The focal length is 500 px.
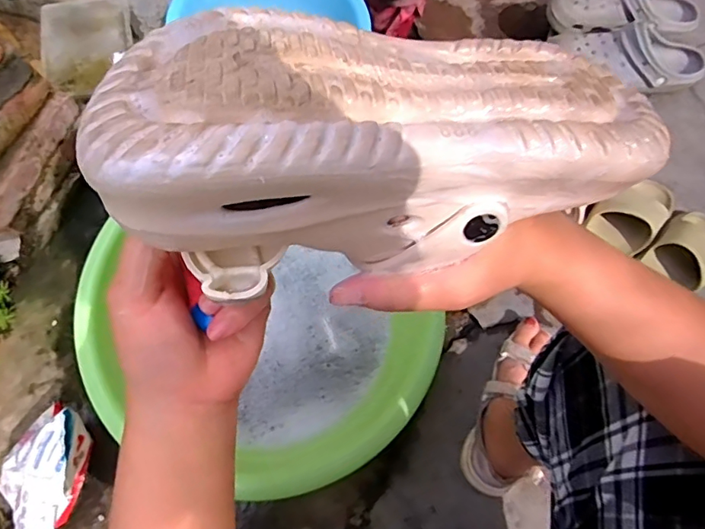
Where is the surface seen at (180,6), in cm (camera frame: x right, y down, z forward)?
(-32.6, -48.9, 87.3)

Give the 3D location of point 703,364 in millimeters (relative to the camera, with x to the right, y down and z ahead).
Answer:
(180, 50, 277)

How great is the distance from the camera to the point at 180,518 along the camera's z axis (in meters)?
0.238

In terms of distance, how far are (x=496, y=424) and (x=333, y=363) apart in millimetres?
232

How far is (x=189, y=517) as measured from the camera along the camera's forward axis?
24.0cm

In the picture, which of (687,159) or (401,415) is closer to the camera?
(401,415)

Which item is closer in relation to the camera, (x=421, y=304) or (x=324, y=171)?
(x=324, y=171)

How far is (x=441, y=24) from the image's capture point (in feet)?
3.447

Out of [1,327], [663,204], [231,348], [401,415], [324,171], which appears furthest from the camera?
[663,204]

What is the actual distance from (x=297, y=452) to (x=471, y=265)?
0.463 metres

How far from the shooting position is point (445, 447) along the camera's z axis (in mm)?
761

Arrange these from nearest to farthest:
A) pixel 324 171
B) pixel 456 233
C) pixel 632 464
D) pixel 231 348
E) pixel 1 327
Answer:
pixel 324 171
pixel 456 233
pixel 231 348
pixel 632 464
pixel 1 327

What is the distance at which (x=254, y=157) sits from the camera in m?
0.149

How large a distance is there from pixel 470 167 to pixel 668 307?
0.535ft

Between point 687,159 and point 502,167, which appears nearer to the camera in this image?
point 502,167

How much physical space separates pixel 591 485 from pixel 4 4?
1284mm

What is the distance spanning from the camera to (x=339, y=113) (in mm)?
174

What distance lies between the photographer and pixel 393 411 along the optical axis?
60.5 centimetres

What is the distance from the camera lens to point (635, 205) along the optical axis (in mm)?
832

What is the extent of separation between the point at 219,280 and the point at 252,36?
0.101 meters

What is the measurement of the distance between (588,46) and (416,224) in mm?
942

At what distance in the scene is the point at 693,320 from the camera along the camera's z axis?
281mm

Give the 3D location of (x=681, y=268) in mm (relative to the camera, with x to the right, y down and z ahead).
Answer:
(524, 1, 839)
